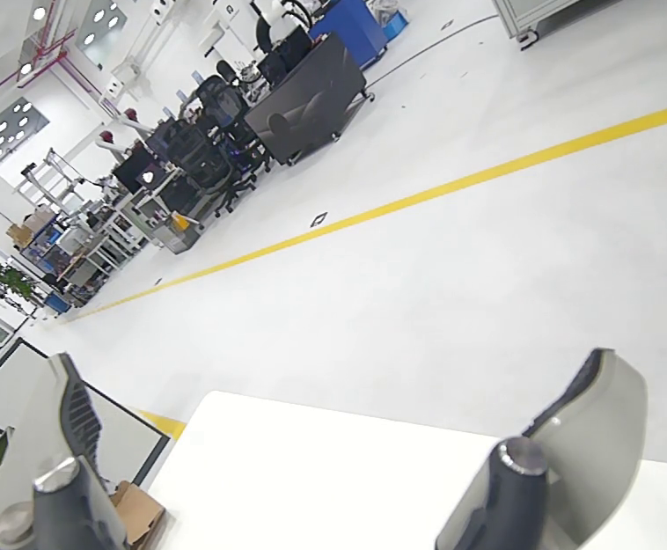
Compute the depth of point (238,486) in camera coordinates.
0.58 metres

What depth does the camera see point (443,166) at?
2.28 metres

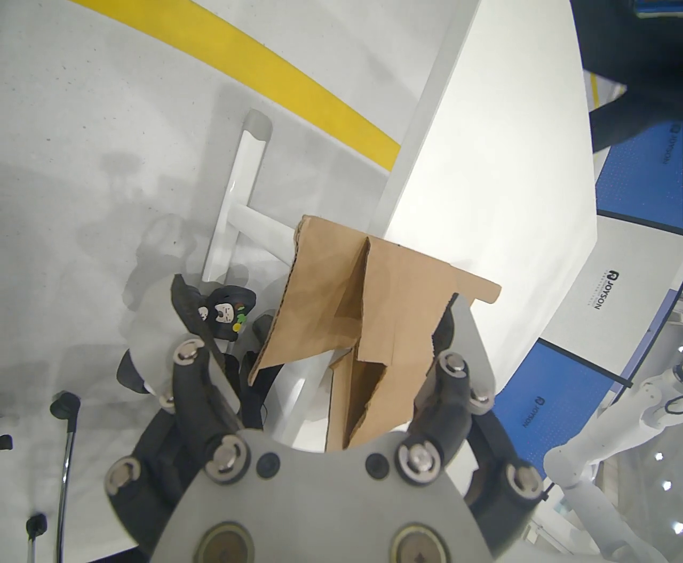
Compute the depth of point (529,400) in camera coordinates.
2.77 metres

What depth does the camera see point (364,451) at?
0.06 metres

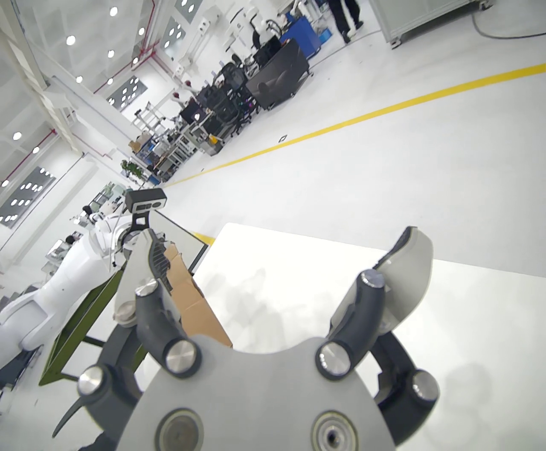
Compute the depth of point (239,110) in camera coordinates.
3.59 metres

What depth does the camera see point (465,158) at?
0.99 metres

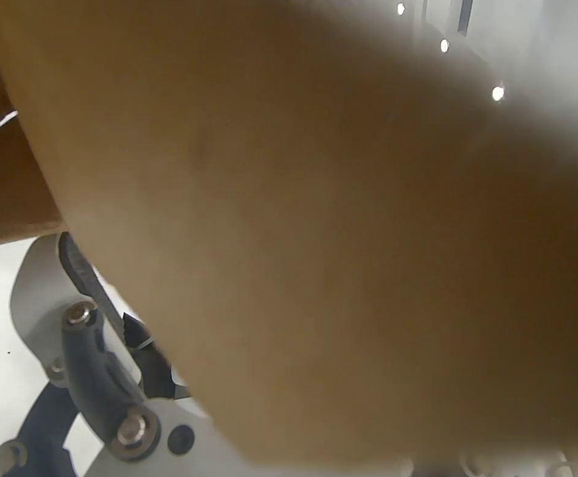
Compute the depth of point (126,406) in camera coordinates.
0.06 metres

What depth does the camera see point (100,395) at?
0.06 metres

